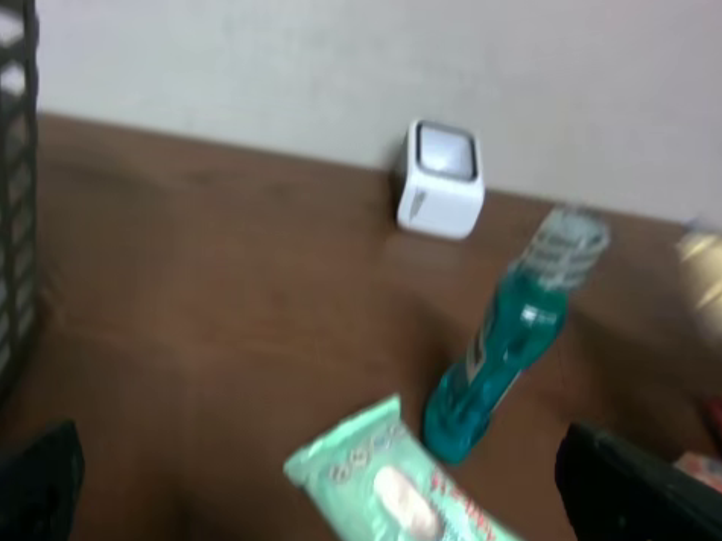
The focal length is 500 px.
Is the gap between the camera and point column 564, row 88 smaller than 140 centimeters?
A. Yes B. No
A
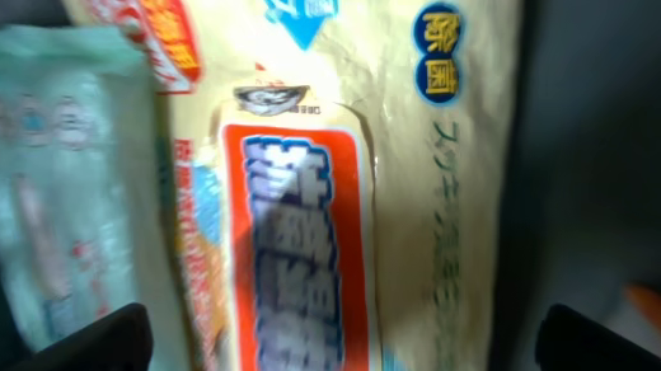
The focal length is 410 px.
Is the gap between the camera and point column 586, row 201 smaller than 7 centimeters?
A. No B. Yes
A
